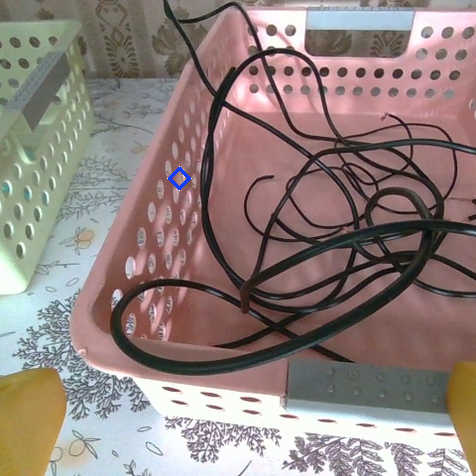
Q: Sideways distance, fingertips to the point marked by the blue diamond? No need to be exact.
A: 4 centimetres left
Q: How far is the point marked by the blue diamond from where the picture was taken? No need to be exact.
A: 20 centimetres
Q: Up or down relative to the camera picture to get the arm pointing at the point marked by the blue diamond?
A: up
